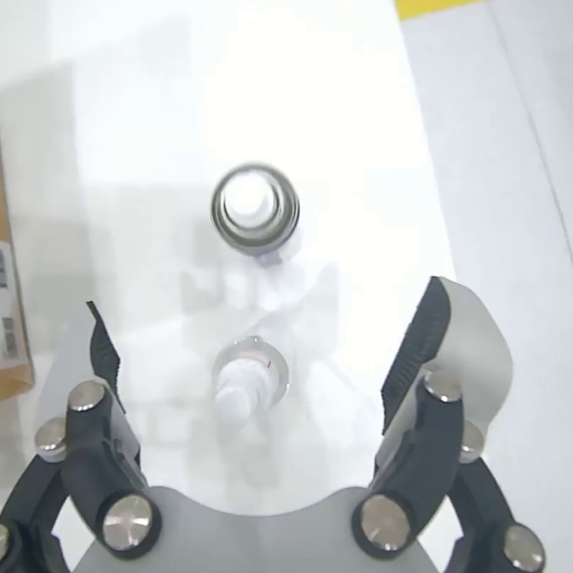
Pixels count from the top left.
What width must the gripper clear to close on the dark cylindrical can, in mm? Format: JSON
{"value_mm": 44}

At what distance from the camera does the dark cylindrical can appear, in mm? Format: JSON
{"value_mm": 159}

